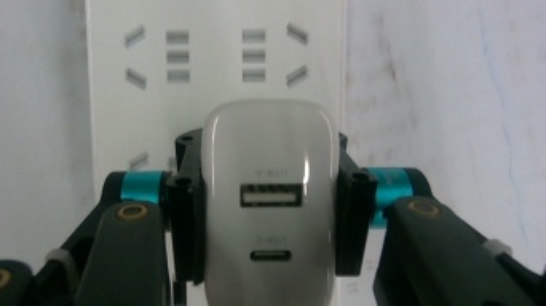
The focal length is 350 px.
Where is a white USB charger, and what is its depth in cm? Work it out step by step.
Pixel: (269, 219)
Endpoints: (206, 211), (332, 211)
Span in the image = 332 - 206 = 126 px
Physical span ≈ 3.1 cm
Distance = focal length * physical span / span in the image = 350 * 3.1 / 126 = 8.6 cm
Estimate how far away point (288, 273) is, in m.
0.09
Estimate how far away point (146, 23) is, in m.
0.11
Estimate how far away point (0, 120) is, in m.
0.15
